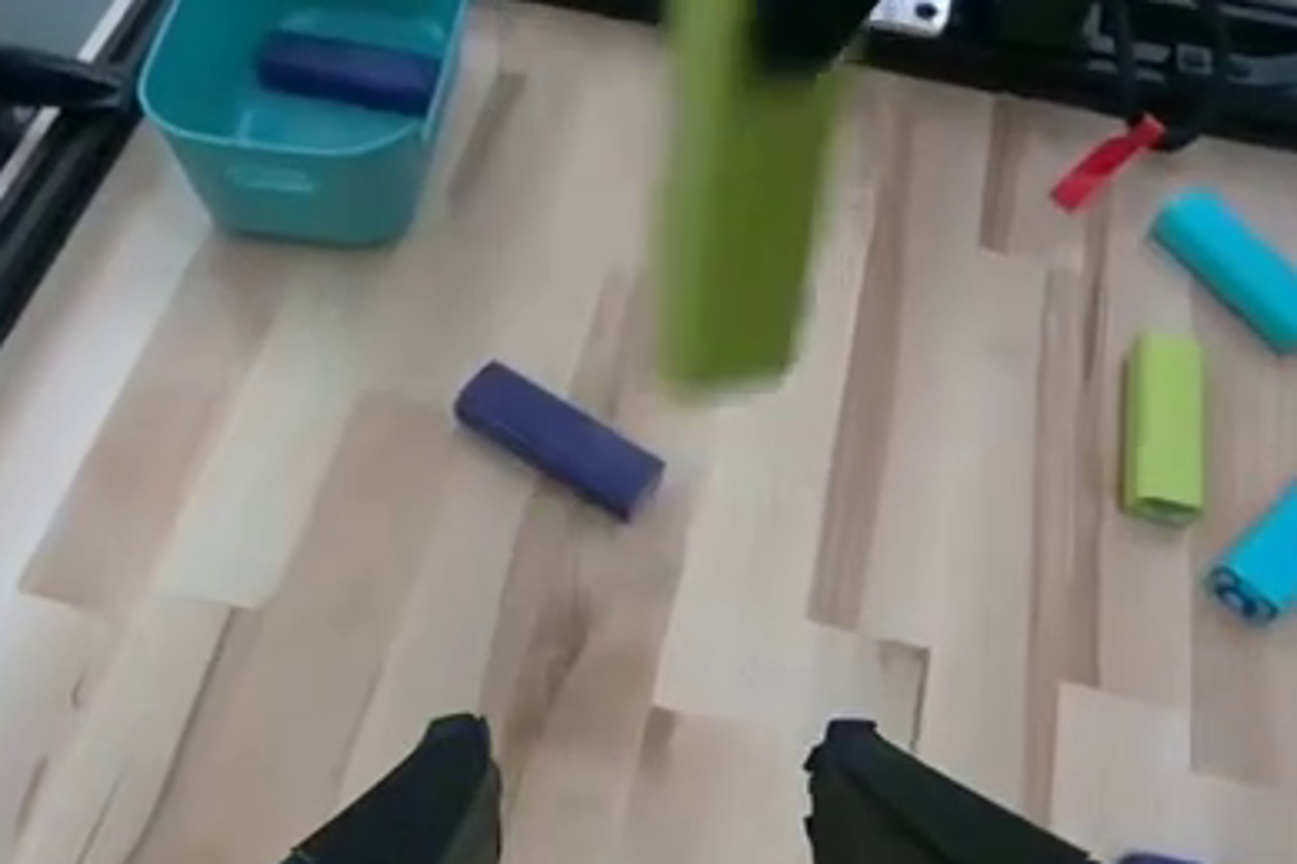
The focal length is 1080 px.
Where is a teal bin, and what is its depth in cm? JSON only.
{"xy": [308, 111], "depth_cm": 46.6}
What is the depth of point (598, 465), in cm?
37.9
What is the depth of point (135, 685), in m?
0.35
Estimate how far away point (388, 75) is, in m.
0.46
